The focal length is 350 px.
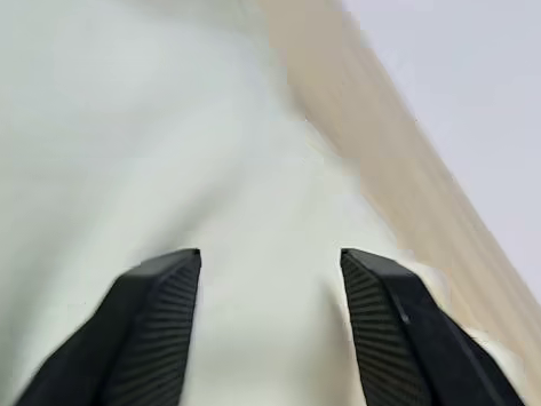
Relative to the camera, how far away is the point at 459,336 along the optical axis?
65 mm

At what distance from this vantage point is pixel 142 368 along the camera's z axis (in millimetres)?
62

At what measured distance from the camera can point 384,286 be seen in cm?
7.2

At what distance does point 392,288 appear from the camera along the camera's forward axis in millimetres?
71

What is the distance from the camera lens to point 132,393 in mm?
60

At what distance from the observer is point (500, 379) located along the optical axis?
0.202ft
